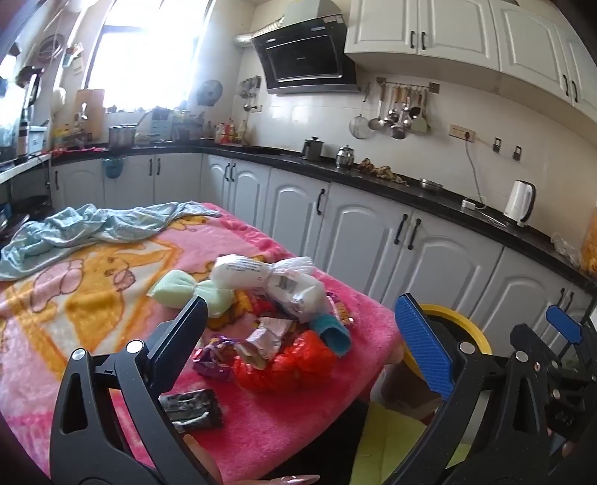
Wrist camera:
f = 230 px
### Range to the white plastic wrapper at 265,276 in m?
0.315

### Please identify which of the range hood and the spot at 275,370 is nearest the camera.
spot at 275,370

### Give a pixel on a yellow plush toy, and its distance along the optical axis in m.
Not in the image

